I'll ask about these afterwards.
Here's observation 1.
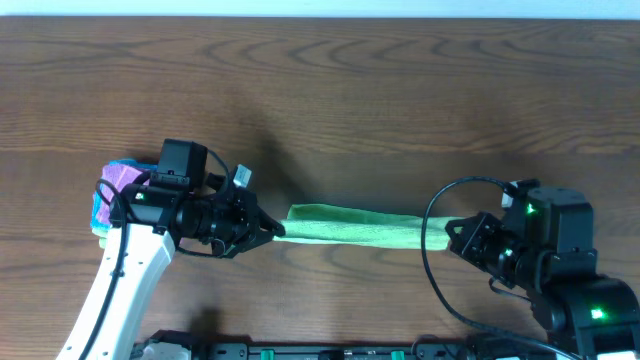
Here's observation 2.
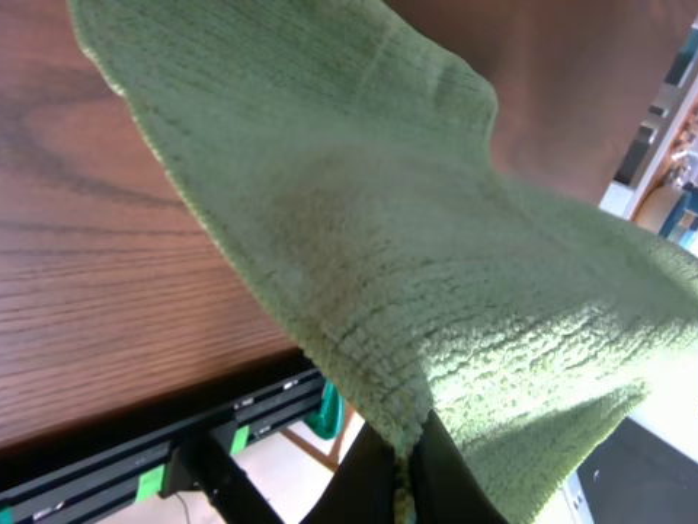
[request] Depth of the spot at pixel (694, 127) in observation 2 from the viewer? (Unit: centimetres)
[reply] 100.2 cm.
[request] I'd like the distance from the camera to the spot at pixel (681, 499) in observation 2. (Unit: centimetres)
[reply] 279.2 cm.
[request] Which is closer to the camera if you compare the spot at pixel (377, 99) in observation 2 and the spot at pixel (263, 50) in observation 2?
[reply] The spot at pixel (263, 50) in observation 2.
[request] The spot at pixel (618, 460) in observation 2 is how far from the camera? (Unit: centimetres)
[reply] 305.3 cm.
